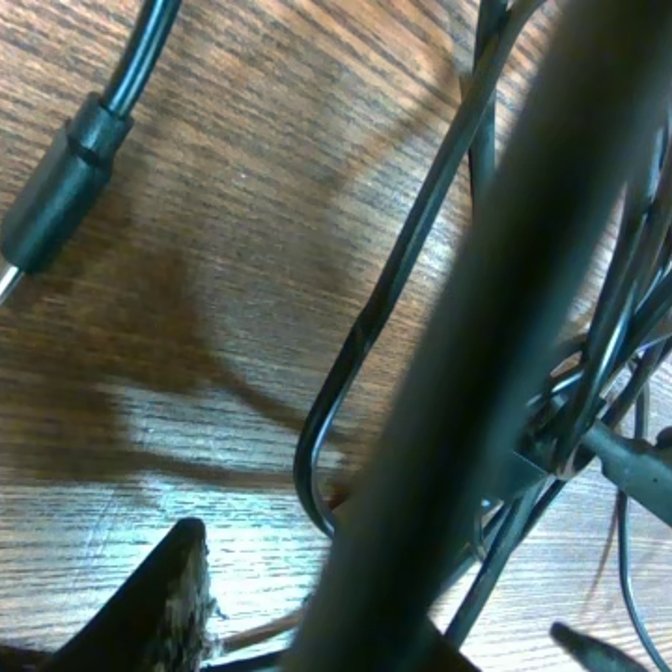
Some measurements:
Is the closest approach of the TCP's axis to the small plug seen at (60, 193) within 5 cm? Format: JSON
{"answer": false}
